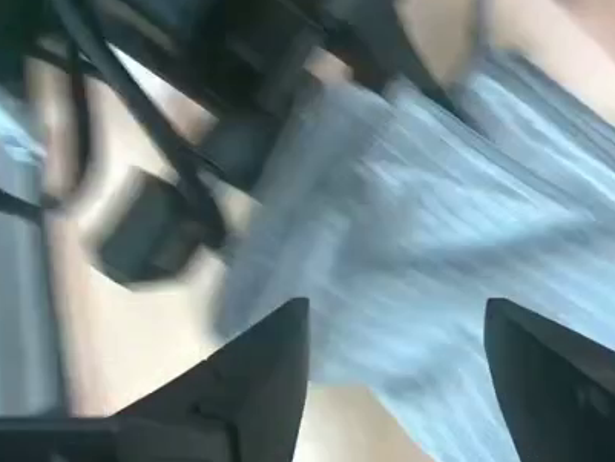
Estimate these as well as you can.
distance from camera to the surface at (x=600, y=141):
168 mm
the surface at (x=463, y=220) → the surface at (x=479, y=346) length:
46 mm
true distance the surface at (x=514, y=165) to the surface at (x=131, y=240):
134 mm
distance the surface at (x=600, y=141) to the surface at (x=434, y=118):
59 mm
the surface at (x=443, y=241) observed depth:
185 mm
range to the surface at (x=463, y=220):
181 mm
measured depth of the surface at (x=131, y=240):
158 mm
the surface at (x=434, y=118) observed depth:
180 mm
